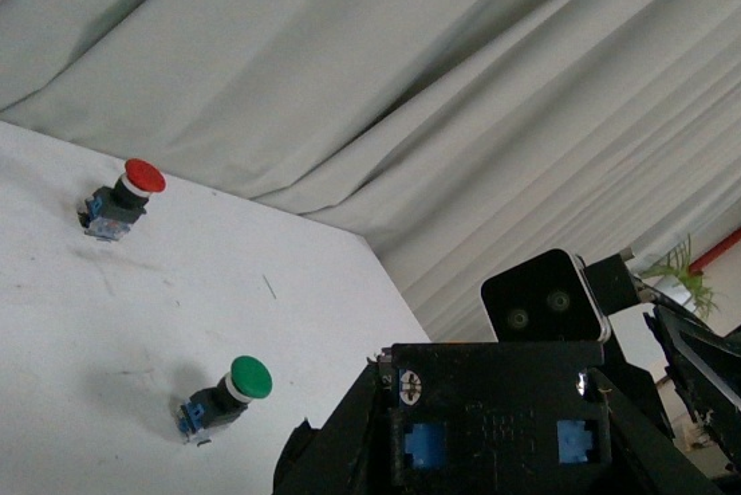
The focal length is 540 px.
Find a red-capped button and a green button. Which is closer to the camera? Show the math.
Red-capped button: pixel (144, 176), depth ~ 47.4 cm
Green button: pixel (251, 377), depth ~ 41.6 cm
Compare the depths: 41.6 < 47.4
Closer to the camera: green button
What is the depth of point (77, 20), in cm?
42.7
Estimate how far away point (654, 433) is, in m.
0.08
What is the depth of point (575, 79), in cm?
90.1
